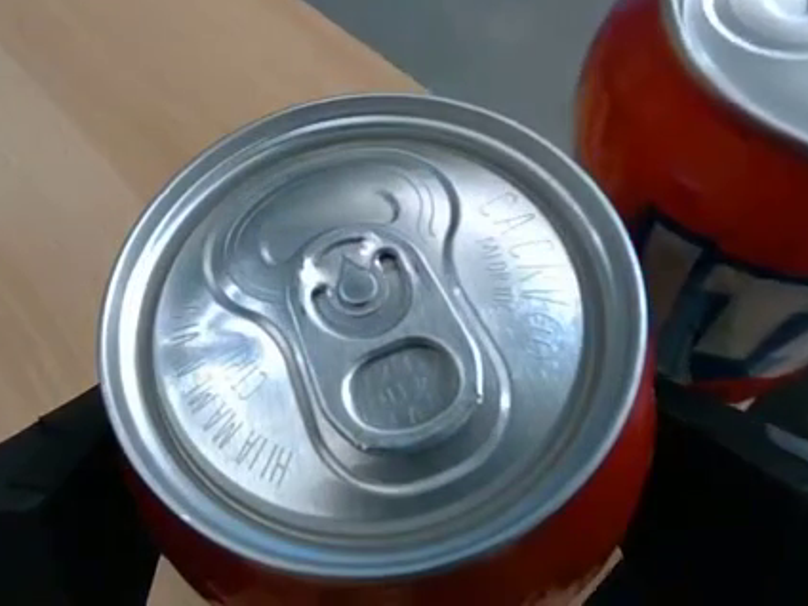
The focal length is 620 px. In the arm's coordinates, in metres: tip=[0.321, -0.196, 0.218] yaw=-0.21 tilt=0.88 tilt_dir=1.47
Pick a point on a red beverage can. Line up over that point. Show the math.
Red beverage can: at (378, 340)
Spot straight below the gripper: (394, 367)
Error right in the image ≈ 0.000 m
Error up in the image ≈ -0.011 m (as if seen from straight overhead; perspective puts the point's pixel above the landing spot)
Image right, in the arm's axes = (cos(yaw), sin(yaw)) = (cos(-0.21), sin(-0.21)) = (0.978, -0.208)
Image up, in the arm's axes = (-sin(yaw), cos(yaw)) = (0.208, 0.978)
Move = error right × image right + error up × image up = 0.000 × (0.978, -0.208) + (-0.011) × (0.208, 0.978) = (-0.002, -0.011) m
New position = tip + move = (0.321, -0.196) + (-0.002, -0.011) = (0.319, -0.207) m
Length of the move = √((-0.002)² + (-0.011)²) = 0.011 m
Lined up before moving (within 0.02 m)? 0.011 < 0.02, so yes
